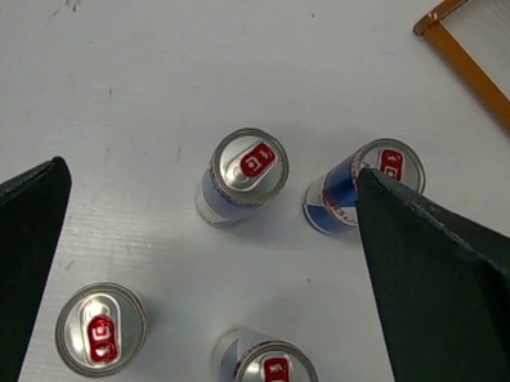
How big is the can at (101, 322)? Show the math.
Real size ≈ 5.0 cm
Edge pixels: (101, 283), (101, 376)
Size in the image = 376 − 283 = 93 px
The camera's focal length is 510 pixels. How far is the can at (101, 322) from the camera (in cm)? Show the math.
Distance = focal length × real size / size in the image = 510 × 5.0 / 93 = 27.4 cm
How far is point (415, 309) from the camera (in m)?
0.101
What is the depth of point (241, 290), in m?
0.433
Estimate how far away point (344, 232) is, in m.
0.443
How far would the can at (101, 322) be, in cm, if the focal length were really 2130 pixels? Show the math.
Distance = focal length × real size / size in the image = 2130 × 5.0 / 93 = 114.5 cm
